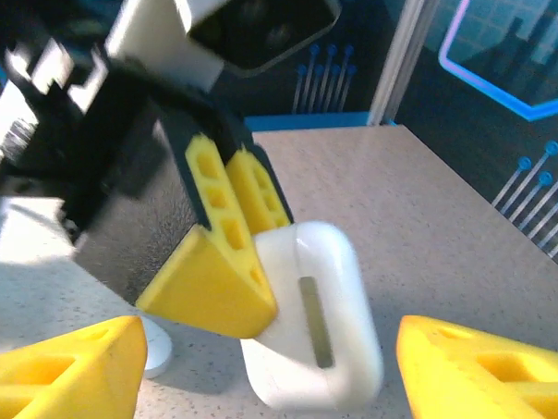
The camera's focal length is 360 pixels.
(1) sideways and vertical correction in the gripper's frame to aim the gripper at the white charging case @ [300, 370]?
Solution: 0.9 centimeters to the right and 2.1 centimeters down.
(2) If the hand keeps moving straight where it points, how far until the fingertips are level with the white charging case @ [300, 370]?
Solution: Around 0.6 centimeters.
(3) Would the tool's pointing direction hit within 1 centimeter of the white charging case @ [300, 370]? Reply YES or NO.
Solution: NO.
